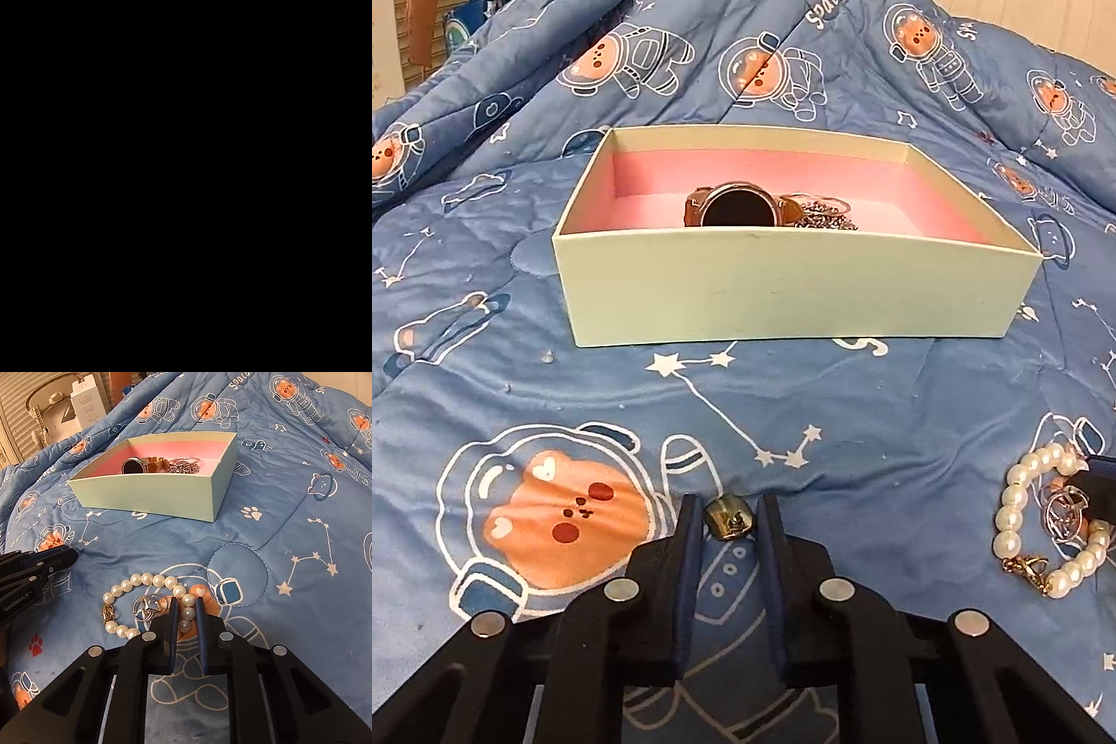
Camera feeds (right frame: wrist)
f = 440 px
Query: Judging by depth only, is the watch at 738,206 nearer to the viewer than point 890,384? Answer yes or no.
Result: No.
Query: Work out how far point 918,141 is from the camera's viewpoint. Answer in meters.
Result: It's about 0.376 m away.
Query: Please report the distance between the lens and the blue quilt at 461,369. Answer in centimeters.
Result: The blue quilt at 461,369 sits about 14.6 cm away.
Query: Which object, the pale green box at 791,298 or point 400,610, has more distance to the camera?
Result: The pale green box at 791,298 is more distant.
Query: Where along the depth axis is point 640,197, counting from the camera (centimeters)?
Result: Somewhere near 26.3 cm.
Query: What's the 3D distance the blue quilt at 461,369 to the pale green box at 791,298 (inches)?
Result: About 5.2 in apart.
